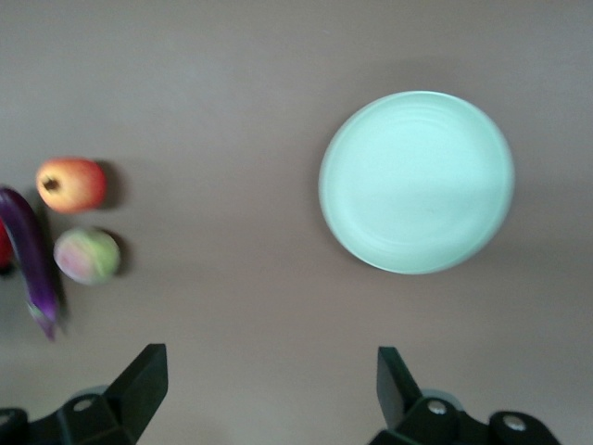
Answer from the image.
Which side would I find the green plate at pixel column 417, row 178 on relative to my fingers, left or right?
For the green plate at pixel column 417, row 178, it's right.
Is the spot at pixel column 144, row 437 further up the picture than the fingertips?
No.
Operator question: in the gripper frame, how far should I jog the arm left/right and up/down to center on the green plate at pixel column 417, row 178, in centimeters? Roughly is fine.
It's 16 centimeters right and 8 centimeters up in the gripper's frame.
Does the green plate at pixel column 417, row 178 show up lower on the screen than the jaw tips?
No.
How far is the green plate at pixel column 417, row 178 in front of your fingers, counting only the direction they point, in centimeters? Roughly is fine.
Something like 30 centimeters.
